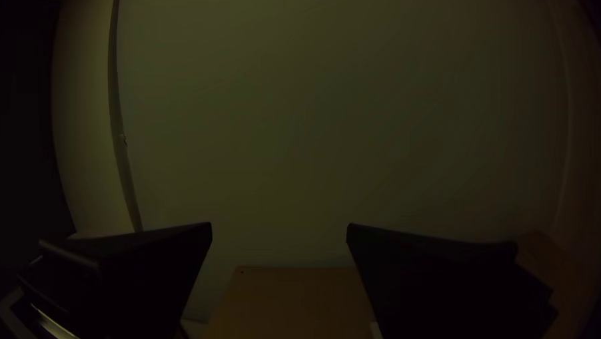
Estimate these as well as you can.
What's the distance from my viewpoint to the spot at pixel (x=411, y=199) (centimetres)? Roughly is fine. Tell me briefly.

Around 56 centimeters.

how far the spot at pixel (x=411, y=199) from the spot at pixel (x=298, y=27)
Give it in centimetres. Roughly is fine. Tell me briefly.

~51 centimeters

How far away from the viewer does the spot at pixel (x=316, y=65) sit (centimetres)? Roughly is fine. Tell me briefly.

I'd estimate 48 centimeters.

